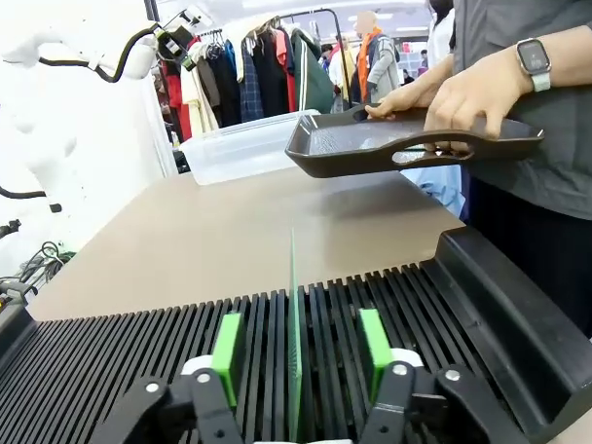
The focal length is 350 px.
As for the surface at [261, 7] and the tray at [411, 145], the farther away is the surface at [261, 7].
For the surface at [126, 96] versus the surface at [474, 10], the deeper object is the surface at [126, 96].
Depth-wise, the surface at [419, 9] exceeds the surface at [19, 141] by 4.4 m.
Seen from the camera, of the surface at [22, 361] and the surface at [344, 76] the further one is the surface at [344, 76].
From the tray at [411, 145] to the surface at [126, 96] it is 1.9 m.
